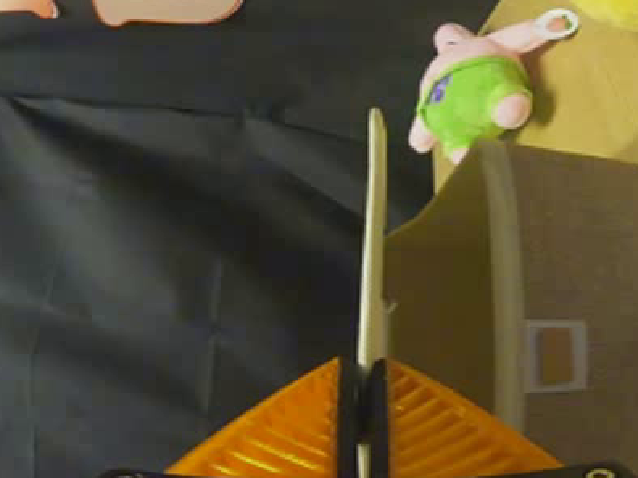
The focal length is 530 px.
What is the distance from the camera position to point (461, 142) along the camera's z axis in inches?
20.72

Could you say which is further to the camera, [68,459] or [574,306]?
[68,459]

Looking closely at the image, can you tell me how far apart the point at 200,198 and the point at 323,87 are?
0.353 meters

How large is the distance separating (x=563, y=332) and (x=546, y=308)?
1.4 cm

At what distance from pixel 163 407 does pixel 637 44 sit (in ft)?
3.005

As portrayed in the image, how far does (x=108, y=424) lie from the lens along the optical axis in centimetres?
83.4

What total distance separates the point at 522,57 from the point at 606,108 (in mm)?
208

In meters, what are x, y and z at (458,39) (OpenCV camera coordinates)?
(0.171, -0.282, 0.593)

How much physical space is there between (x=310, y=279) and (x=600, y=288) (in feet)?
2.729

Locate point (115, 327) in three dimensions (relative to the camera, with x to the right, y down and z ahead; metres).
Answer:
(-0.375, 0.193, 0.912)

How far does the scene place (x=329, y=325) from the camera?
38.99 inches

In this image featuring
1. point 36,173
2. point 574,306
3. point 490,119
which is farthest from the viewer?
point 36,173

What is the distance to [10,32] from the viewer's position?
86.9 cm

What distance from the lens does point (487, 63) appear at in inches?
18.58

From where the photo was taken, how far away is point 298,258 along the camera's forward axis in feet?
3.389

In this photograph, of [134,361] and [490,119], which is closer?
[490,119]

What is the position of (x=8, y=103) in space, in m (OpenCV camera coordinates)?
(-0.734, -0.334, 1.043)

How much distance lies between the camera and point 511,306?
194 millimetres

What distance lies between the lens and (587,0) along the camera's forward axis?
0.291 meters

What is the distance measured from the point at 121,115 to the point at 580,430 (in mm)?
1102

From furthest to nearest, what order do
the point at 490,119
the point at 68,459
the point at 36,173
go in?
the point at 36,173
the point at 68,459
the point at 490,119

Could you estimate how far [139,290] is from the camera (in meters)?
0.949
